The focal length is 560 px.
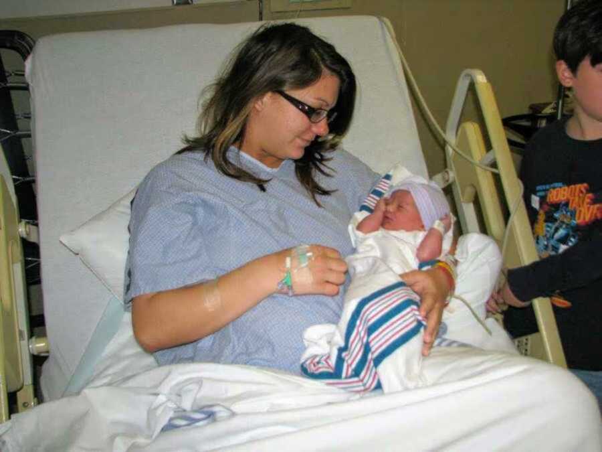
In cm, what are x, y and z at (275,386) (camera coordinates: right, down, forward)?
(-5, 34, 117)

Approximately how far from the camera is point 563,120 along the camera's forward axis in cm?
169

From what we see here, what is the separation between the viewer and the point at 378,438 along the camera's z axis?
0.98 m

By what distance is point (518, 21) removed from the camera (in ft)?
9.46

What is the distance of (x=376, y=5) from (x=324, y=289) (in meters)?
1.91

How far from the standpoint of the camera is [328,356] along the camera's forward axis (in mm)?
1227

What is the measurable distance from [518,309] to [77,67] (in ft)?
5.24

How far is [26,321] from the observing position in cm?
154

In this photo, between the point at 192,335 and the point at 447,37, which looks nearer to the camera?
the point at 192,335

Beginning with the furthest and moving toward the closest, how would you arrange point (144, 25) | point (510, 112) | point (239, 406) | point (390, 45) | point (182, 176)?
point (510, 112) > point (144, 25) > point (390, 45) > point (182, 176) > point (239, 406)

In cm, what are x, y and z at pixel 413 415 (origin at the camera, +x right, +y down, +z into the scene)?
(20, 34, 99)

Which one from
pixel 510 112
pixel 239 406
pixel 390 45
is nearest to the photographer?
pixel 239 406

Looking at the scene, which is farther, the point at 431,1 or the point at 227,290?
the point at 431,1

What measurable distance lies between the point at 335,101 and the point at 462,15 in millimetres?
1752

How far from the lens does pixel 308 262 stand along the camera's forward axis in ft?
4.14

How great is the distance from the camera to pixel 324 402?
1.15 m

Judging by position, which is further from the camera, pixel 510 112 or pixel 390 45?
pixel 510 112

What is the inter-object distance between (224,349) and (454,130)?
3.51 ft

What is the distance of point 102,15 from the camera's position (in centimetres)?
247

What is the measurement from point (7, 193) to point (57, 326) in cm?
41

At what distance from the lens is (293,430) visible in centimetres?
100

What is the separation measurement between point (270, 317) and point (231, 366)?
15 cm

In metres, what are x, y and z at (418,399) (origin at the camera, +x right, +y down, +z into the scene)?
(0.21, 0.32, 1.02)
